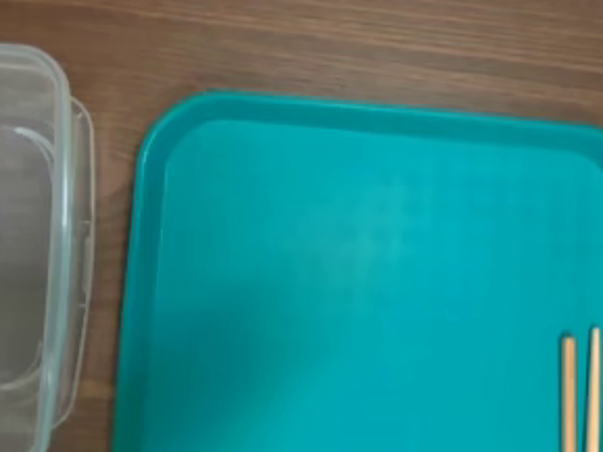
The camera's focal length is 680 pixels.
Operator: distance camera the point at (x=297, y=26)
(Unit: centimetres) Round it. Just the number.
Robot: 41
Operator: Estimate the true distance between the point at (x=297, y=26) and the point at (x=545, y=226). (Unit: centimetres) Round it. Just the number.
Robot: 19
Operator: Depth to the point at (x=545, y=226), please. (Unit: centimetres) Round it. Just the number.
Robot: 41
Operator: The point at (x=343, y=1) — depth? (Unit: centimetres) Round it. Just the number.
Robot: 41
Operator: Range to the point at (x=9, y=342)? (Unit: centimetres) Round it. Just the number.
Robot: 37
